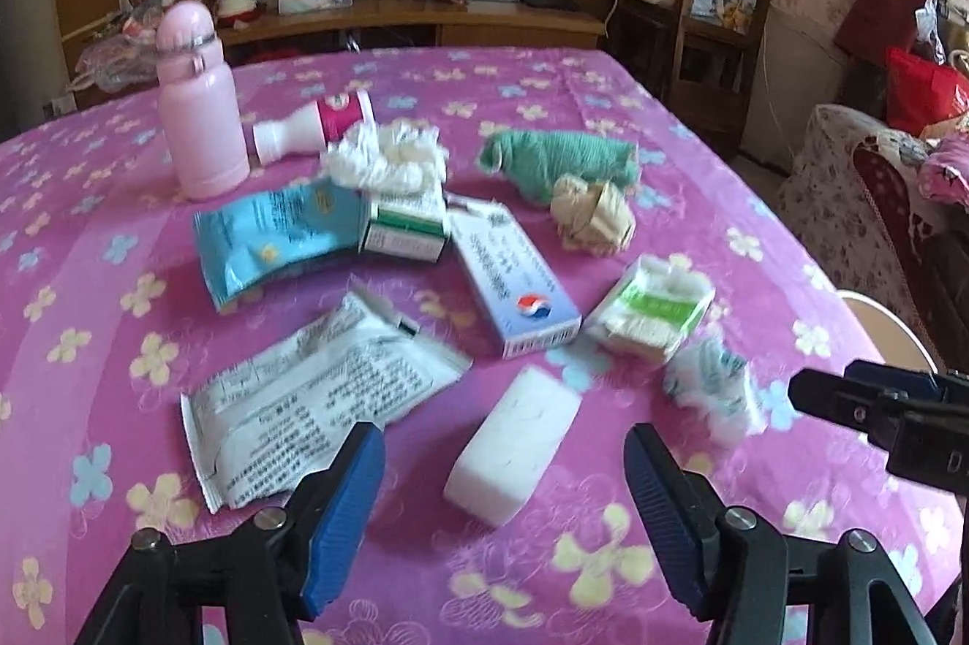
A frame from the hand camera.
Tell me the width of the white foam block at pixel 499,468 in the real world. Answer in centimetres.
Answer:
2.9 cm
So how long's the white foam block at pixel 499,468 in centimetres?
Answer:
6.6 cm
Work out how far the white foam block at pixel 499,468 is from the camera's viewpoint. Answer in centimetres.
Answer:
15.4 cm
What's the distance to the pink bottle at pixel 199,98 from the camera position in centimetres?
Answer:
25.4 cm
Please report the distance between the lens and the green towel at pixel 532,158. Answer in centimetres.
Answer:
30.3 cm
